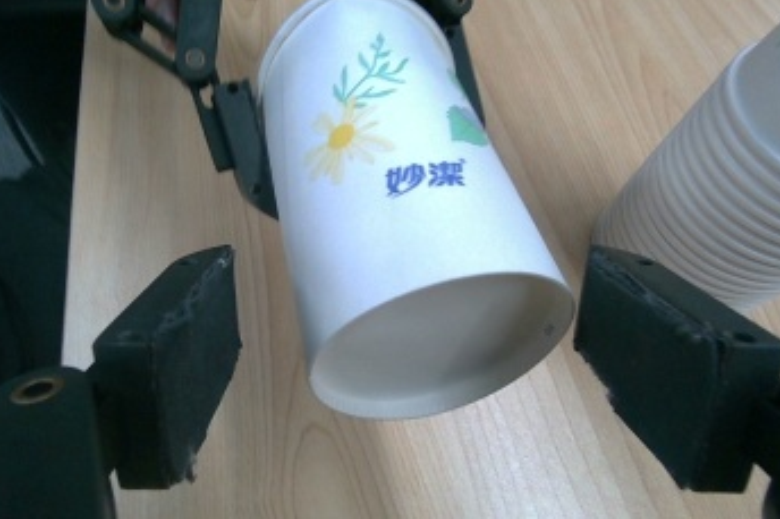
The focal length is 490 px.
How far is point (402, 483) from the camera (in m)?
0.188
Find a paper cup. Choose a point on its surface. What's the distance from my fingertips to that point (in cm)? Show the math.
Where the fingertips would meet: at (403, 275), depth ~ 11.2 cm
Paper cup: at (436, 304), depth ~ 8.7 cm
Ahead = object depth - fingertip depth = 8.7 - 11.2 = -2.5 cm
Right of the fingertips ~ 0.4 cm
Down from the fingertips ~ 0.4 cm
Total distance = sqrt(ahead**2 + right**2 + down**2) = sqrt((-2.5)**2 + 0.4**2 + 0.4**2) = 2.6 cm
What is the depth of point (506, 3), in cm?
32.3
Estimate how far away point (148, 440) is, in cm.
6.9
